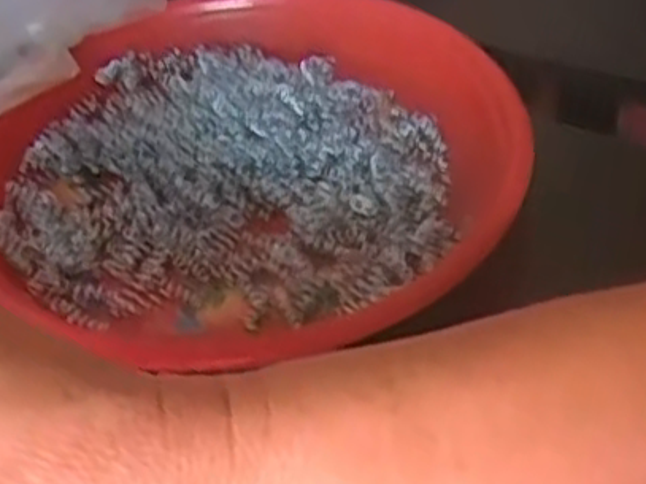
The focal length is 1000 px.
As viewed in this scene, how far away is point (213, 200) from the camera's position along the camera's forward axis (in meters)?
0.415

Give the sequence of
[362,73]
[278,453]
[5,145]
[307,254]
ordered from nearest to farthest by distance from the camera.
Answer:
[278,453], [307,254], [5,145], [362,73]

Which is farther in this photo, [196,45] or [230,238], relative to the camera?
[196,45]

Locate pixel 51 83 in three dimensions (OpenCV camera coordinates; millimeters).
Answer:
(-119, -70, 451)

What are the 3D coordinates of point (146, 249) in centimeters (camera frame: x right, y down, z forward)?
(-7.0, 0.3, 40.6)

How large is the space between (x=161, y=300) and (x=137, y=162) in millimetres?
74

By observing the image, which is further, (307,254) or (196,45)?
(196,45)

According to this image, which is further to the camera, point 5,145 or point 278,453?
point 5,145

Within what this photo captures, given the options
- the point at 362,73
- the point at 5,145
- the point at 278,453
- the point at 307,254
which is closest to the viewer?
the point at 278,453

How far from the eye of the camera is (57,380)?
22.1cm

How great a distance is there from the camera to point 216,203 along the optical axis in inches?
16.34

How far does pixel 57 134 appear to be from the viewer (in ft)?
1.524

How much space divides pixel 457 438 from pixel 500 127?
0.192m

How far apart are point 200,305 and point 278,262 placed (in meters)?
0.034

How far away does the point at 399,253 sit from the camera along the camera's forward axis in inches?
15.31

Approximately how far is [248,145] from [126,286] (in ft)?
0.259

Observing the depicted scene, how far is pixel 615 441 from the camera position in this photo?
267 mm

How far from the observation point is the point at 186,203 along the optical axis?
1.364 ft

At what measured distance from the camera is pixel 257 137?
0.427 metres

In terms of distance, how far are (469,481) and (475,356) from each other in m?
0.034

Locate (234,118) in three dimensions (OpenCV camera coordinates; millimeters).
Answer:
(-38, -53, 434)

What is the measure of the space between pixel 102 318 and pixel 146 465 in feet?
0.558

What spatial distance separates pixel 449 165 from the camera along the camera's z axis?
432 mm
